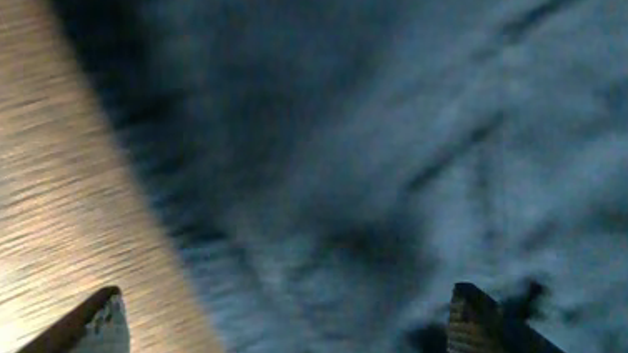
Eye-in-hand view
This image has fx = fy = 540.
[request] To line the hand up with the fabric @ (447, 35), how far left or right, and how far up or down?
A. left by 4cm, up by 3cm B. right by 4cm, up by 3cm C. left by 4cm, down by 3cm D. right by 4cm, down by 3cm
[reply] B
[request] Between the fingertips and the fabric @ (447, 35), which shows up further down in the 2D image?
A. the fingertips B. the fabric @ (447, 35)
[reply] A
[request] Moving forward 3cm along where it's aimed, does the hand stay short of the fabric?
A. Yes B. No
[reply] A
